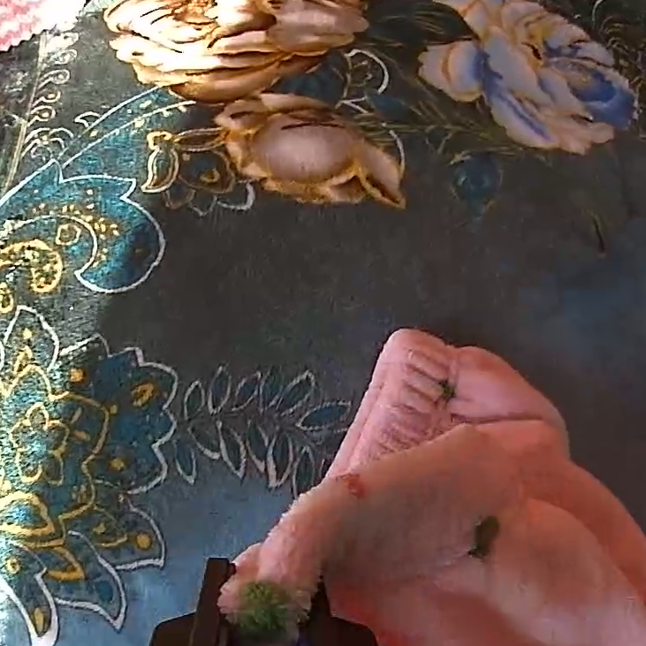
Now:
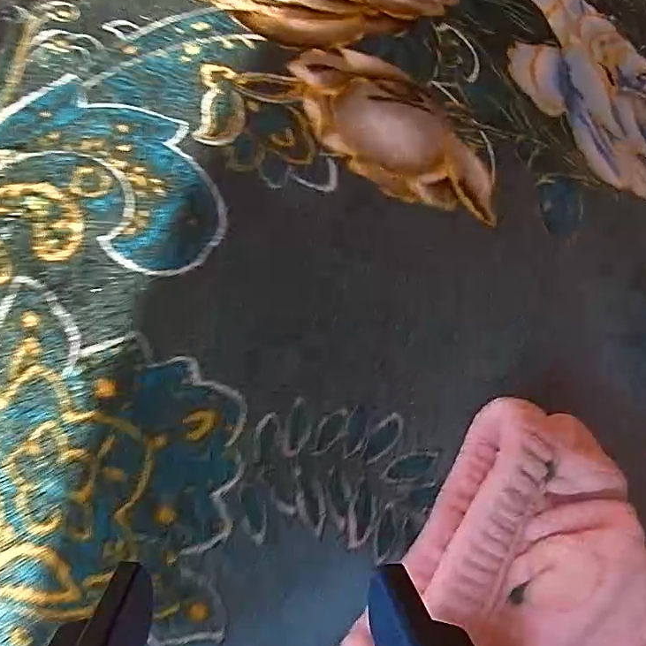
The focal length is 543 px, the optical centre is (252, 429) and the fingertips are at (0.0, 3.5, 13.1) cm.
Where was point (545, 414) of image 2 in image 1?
[448, 345]
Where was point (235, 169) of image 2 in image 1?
[171, 206]
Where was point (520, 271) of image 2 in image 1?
[430, 241]
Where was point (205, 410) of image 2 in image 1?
[147, 383]
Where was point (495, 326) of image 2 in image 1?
[405, 291]
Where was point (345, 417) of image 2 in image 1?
[260, 378]
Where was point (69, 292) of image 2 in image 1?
[53, 312]
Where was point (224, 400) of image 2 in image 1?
[161, 375]
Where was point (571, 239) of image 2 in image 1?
[488, 205]
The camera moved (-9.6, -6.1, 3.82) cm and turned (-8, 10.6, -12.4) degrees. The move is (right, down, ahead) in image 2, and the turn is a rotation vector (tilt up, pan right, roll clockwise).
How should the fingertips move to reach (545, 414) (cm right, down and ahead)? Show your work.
Match in image 1: (448, 345)
Lens distortion: too large to triangulate
Depth ≈ 24.2 cm
Right of the camera ≈ 14.6 cm
Down from the camera ≈ -0.8 cm
From the fingertips = (right, down, depth) − fingertips = (14.6, -0.8, 24.2) − (0.0, 3.5, 13.1) = (14.6, -4.3, 11.1) cm
Would the fingertips close on that exact spot? no
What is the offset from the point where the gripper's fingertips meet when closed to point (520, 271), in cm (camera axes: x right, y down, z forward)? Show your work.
Match in image 1: (430, 241)
Lens distortion: too large to triangulate
Depth ≈ 24.8 cm
Right of the camera ≈ 13.8 cm
Down from the camera ≈ -8.2 cm
From the fingertips = (right, down, depth) − fingertips = (13.8, -8.2, 24.8) − (0.0, 3.5, 13.1) = (13.8, -11.7, 11.7) cm
Would the fingertips close on that exact spot? no
